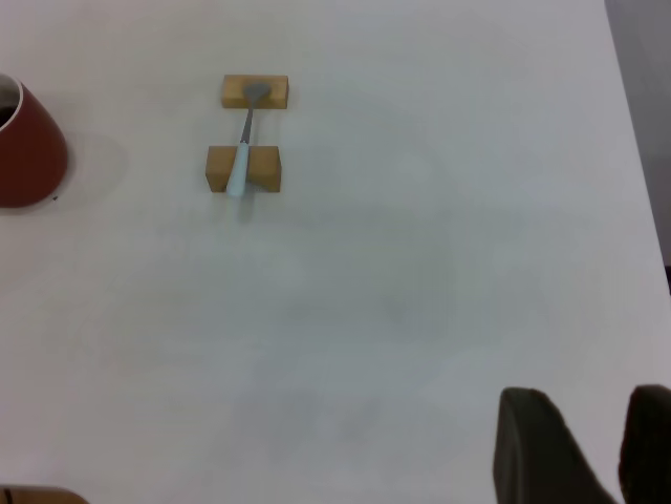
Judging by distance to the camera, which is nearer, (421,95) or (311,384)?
(311,384)

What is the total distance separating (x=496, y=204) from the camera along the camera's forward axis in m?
0.558

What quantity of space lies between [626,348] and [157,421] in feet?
1.170

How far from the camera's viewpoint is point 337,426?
1.525 ft

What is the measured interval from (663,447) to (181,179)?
510mm

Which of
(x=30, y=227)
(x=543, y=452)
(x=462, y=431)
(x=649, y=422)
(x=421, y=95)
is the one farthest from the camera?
(x=421, y=95)

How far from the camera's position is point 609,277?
1.712 feet

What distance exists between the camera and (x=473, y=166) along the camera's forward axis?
578 millimetres

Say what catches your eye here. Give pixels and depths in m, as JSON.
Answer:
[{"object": "spoon", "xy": [242, 153], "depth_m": 0.545}]

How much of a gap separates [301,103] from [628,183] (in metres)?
0.306

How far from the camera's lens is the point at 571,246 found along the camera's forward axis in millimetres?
537

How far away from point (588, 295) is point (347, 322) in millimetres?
194

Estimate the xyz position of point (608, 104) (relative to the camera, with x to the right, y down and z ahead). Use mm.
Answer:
(264, -145, 611)

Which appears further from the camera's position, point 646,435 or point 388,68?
point 388,68

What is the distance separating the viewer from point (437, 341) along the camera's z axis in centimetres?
49.6

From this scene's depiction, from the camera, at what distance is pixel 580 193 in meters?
0.562

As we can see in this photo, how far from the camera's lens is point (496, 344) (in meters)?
0.494

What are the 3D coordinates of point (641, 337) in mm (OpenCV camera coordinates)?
(240, 62, 496)
